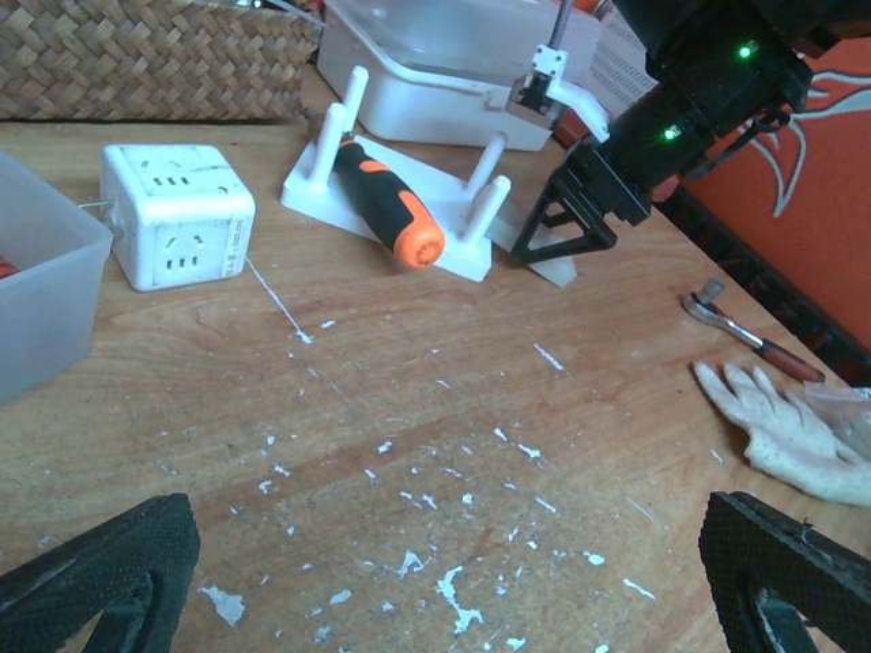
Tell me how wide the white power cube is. 7.1 centimeters
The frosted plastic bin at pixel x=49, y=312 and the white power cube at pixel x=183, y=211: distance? 7.8 centimeters
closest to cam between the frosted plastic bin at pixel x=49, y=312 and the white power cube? the frosted plastic bin
